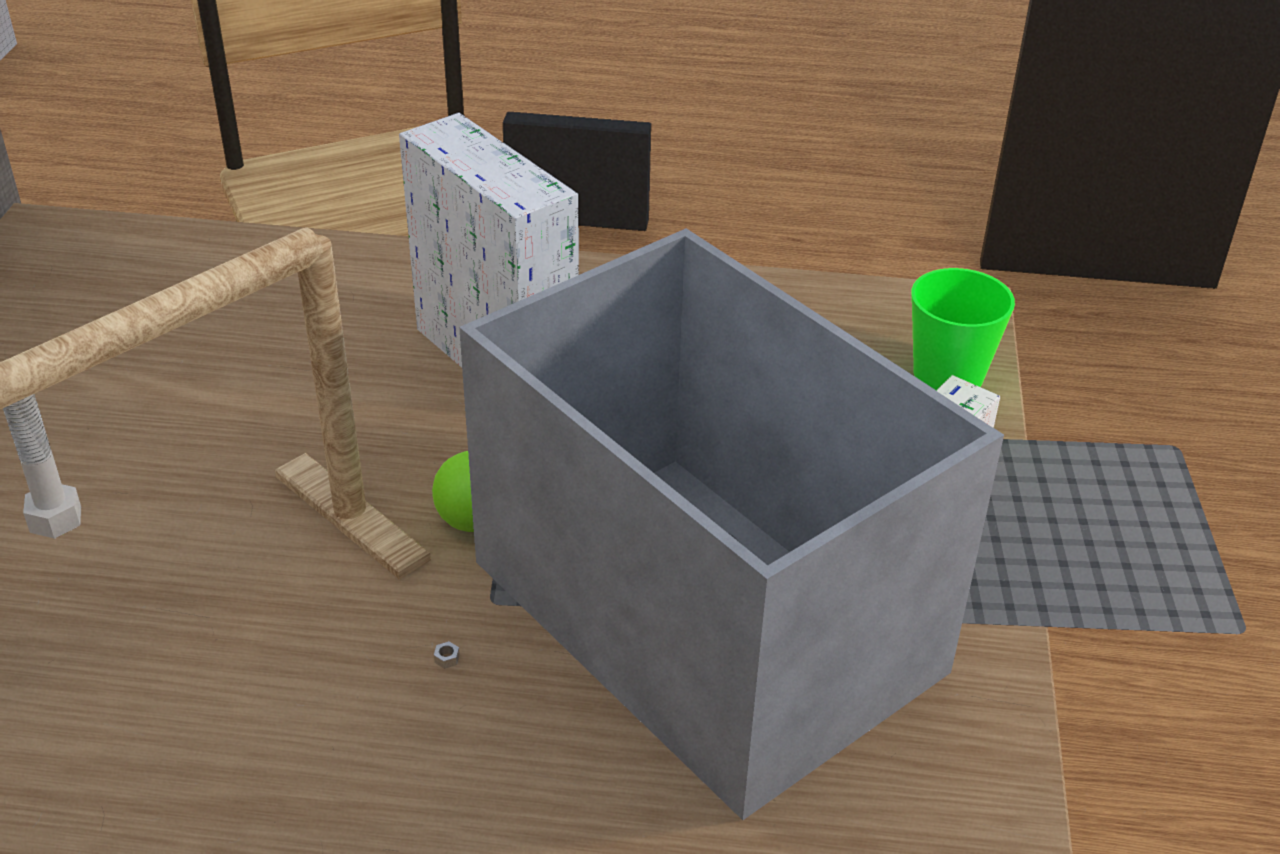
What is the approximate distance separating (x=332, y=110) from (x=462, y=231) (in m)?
2.496

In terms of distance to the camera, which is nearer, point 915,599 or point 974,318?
point 915,599

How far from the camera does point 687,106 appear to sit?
363.3cm

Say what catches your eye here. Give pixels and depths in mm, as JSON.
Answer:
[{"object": "nut", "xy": [446, 650], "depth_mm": 1078}, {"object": "bolt", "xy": [47, 493], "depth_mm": 961}]

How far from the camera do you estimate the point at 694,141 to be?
11.490 feet

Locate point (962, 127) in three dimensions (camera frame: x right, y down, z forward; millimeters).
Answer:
(761, -707, 3577)

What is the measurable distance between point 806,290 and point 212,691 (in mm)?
676

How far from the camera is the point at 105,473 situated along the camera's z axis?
1.221 meters

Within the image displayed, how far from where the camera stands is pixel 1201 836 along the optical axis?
2.052 meters

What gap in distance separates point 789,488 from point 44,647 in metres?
0.548

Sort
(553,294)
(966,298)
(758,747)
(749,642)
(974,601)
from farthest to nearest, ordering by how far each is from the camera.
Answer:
(966,298)
(974,601)
(553,294)
(758,747)
(749,642)

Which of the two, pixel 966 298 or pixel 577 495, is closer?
pixel 577 495

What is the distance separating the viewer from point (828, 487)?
108.7 cm

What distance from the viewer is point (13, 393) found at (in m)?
0.894

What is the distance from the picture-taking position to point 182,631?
1.092m

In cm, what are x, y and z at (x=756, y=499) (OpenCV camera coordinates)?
(9.0, 5.6, 116.8)

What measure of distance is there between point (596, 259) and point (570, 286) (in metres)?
0.430

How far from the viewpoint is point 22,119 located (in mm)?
3526
